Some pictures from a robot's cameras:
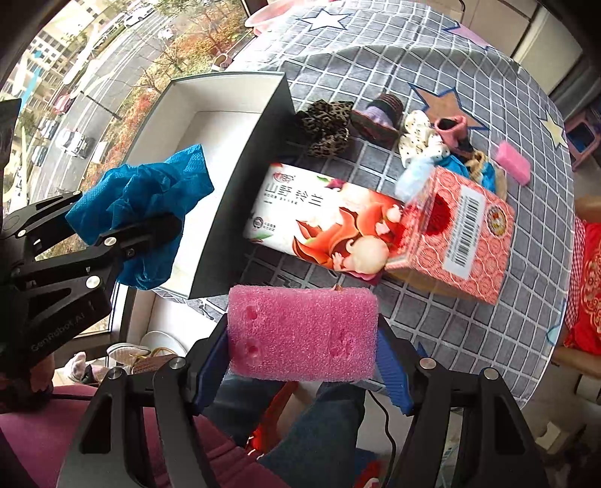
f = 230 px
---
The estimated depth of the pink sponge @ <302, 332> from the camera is ten centimetres.
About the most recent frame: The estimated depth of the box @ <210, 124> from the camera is thirty-three centimetres.
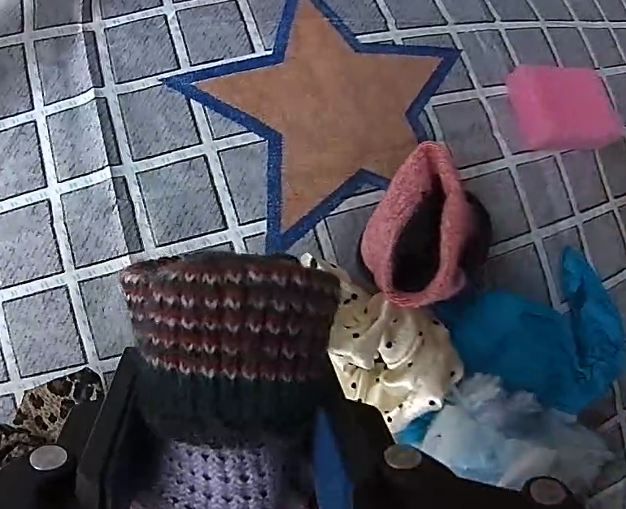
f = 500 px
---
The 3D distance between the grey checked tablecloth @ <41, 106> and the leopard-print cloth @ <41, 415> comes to fifteen centimetres.
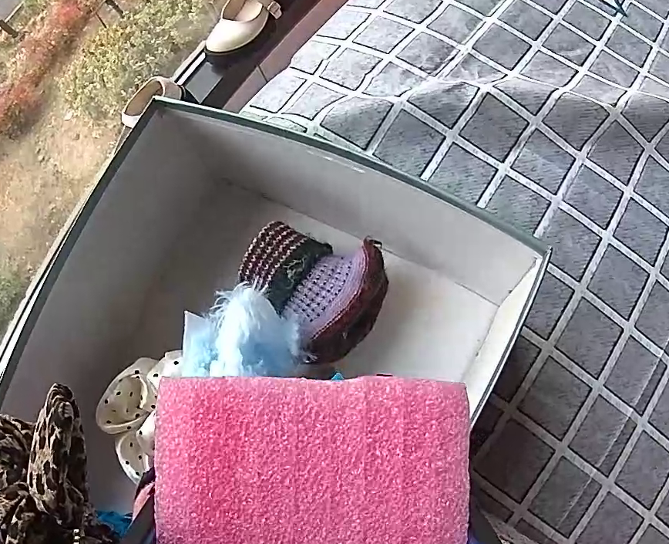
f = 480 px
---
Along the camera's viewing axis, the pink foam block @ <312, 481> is nine centimetres out.
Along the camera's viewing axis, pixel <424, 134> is thirty centimetres out.
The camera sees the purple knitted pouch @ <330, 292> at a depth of twenty-three centimetres.
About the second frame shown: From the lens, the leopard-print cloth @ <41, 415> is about seventeen centimetres away.
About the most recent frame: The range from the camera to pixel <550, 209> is twenty-eight centimetres.
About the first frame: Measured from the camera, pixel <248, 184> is twenty-four centimetres away.
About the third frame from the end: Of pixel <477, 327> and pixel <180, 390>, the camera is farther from pixel <477, 327>.
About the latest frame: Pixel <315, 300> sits twenty-three centimetres from the camera.
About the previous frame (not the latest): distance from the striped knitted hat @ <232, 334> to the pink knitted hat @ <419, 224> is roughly twelve centimetres
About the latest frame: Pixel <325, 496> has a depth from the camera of nine centimetres.
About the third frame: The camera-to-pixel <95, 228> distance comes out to twenty-two centimetres.
